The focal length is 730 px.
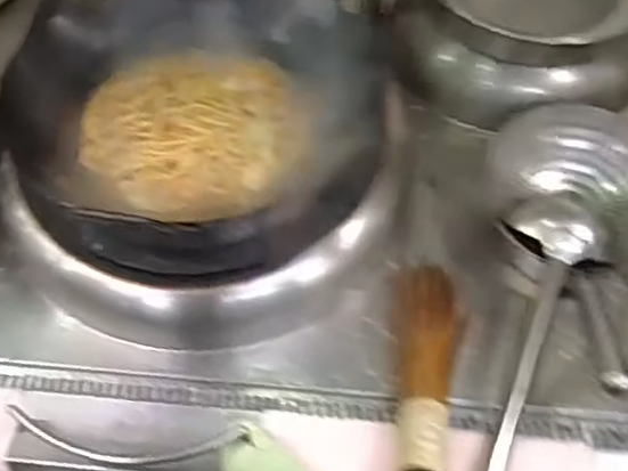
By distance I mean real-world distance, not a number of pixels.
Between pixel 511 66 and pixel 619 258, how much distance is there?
1.091ft

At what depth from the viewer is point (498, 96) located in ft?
3.559

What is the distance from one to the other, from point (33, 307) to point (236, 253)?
28.0 cm

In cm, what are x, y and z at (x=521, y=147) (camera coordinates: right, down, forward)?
(28.4, -12.0, 104.8)

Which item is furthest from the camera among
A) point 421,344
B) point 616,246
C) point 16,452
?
point 616,246

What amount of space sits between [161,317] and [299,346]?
0.176 meters

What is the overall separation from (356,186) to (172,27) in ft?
0.956

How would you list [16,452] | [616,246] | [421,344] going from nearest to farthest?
[16,452] < [421,344] < [616,246]

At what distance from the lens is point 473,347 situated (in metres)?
0.890

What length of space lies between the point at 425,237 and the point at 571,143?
26.6 centimetres

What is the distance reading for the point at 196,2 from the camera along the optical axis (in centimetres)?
86.5

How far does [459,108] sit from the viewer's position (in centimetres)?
110.6

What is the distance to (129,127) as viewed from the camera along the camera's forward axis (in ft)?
2.848

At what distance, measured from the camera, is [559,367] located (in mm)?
906

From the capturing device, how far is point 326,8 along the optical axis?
2.980ft

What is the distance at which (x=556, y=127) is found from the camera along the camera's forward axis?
1044mm

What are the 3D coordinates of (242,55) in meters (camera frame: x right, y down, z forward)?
(-0.089, -0.219, 0.892)

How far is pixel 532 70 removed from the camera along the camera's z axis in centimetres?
113.9

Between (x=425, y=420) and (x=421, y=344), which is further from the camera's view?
(x=421, y=344)

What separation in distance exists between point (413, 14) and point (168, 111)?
474mm

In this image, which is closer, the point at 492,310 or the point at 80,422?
the point at 80,422

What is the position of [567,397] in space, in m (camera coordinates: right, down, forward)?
(0.303, 0.197, 0.909)

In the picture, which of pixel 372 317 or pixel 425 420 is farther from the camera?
pixel 372 317
